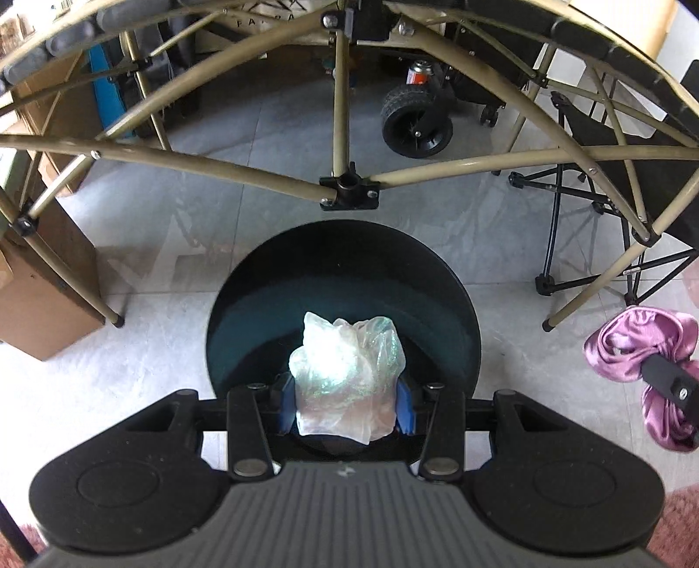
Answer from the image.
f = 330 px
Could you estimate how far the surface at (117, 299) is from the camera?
530 millimeters from the camera.
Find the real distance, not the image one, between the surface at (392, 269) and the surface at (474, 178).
Roughly 565 millimeters.
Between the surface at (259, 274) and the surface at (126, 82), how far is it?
Straight line: 794 millimeters.
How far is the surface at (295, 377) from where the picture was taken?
About 124 millimeters from the camera.
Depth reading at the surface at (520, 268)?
It's about 618 millimeters away.
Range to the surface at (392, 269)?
310 millimeters or so.
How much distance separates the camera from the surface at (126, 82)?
574 millimeters, roughly.
